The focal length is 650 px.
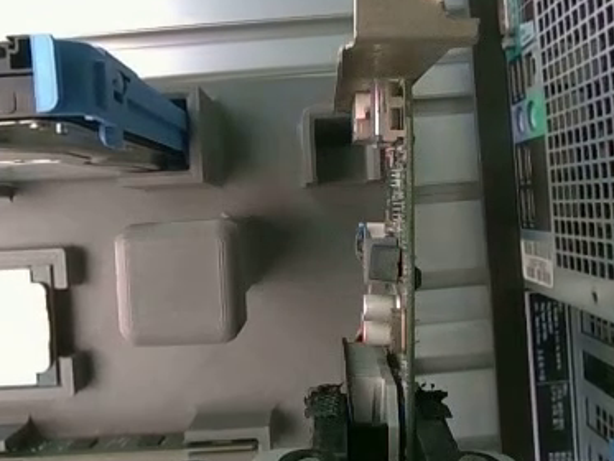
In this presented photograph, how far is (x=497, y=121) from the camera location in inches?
10.90

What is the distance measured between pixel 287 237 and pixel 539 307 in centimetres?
11.6

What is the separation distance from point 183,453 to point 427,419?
175mm

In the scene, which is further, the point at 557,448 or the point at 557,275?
the point at 557,448

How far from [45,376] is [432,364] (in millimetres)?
172

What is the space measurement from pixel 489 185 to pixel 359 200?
5.8cm

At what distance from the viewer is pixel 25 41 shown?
0.143m

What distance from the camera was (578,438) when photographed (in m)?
0.280

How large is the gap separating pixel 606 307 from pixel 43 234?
0.234 m

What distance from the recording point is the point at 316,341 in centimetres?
29.6

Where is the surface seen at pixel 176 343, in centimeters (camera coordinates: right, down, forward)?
(-3.1, 2.7, 15.7)

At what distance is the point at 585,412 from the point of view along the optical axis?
0.273 m

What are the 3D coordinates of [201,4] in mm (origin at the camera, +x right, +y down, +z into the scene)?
(-48, -103, 297)

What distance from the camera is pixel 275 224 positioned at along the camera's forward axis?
29.5 centimetres

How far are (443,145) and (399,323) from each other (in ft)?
0.536

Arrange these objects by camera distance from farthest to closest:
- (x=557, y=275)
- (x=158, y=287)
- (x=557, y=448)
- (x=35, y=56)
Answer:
(x=557, y=448) → (x=557, y=275) → (x=158, y=287) → (x=35, y=56)

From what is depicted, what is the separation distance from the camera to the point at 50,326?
283 millimetres

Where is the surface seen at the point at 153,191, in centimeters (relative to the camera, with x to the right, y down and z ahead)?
(-6.9, -1.7, 29.5)

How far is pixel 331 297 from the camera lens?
29.5 cm

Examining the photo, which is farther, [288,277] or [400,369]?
[288,277]

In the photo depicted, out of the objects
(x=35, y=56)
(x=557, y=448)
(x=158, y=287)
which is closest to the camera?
(x=35, y=56)

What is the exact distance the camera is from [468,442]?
30.2 centimetres

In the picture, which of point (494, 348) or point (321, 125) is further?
point (494, 348)
